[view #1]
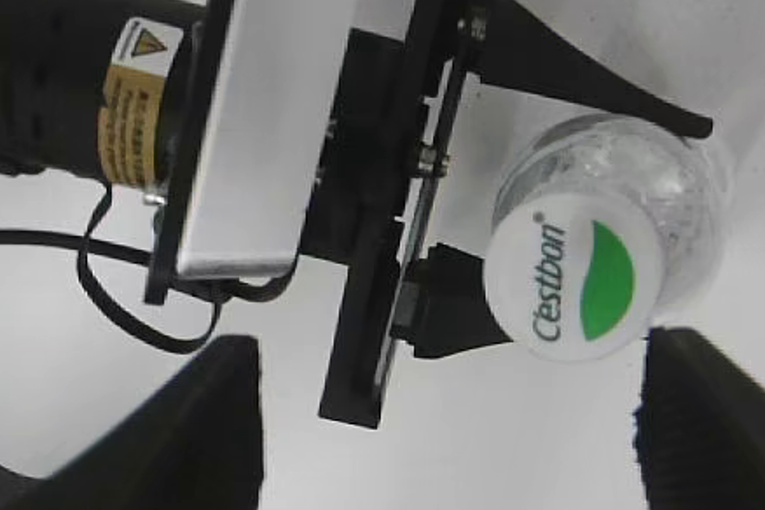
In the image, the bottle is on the right.
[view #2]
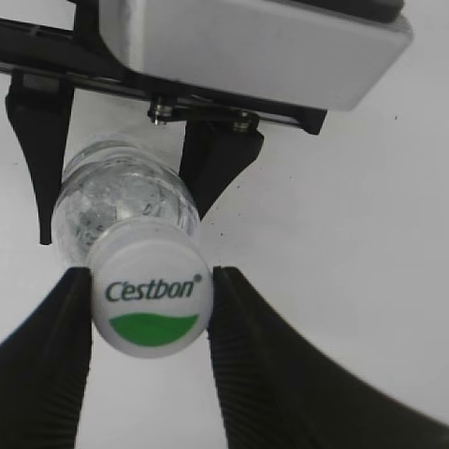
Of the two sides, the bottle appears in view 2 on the left.
